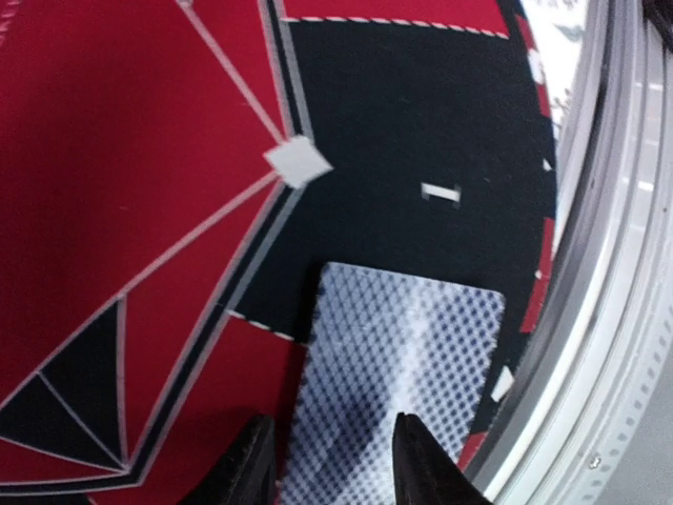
Range to the surface at (330, 165)?
(A) 98 mm (B) 416 mm (C) 48 mm (D) 202 mm
=> (A)
how far away is the surface at (330, 165) from the surface at (220, 248)
(A) 219 mm (B) 68 mm (C) 38 mm (D) 122 mm
=> (C)
Quick one: depth of the surface at (259, 220)?
(A) 146 mm (B) 94 mm (C) 349 mm (D) 225 mm
=> (B)
